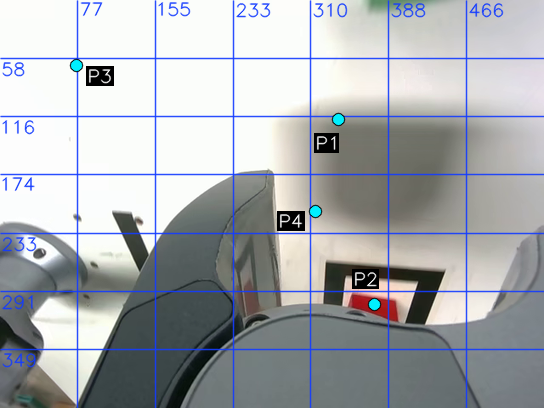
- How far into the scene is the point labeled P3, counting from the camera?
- 21.7 cm.
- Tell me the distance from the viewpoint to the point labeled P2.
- 30.5 cm.
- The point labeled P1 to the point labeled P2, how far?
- 18.3 cm.
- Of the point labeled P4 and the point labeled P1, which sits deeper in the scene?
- The point labeled P4.
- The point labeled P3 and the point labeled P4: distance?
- 19.5 cm.
